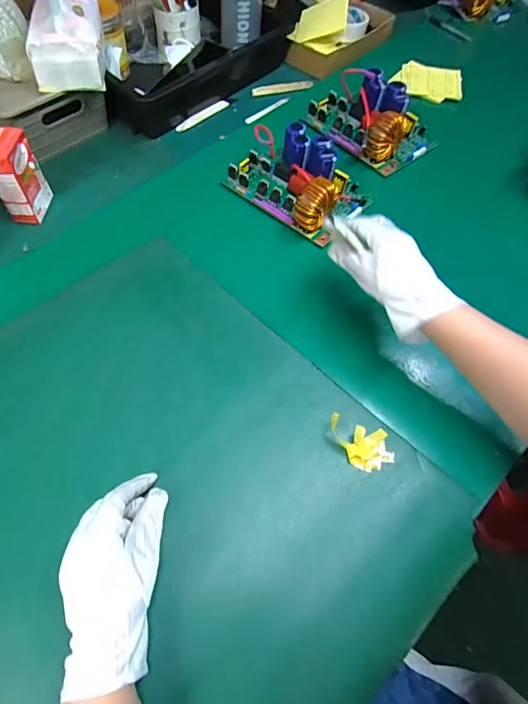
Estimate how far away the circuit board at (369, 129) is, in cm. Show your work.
Edges: (330, 92), (424, 155)
True span ≈ 18.2 cm
Span in pixels = sqrt((424 - 330)^2 + (155 - 92)^2) = 113 px
Focal length ≈ 410 px
Depth = focal length * true span / span in pixels = 410 * 18.2 / 113 = 66.0 cm
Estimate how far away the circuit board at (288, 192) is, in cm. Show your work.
Edges: (253, 128), (368, 202)
True span ≈ 19.8 cm
Span in pixels = sqrt((368 - 253)^2 + (202 - 128)^2) = 137 px
Depth = focal length * true span / span in pixels = 410 * 19.8 / 137 = 59.3 cm
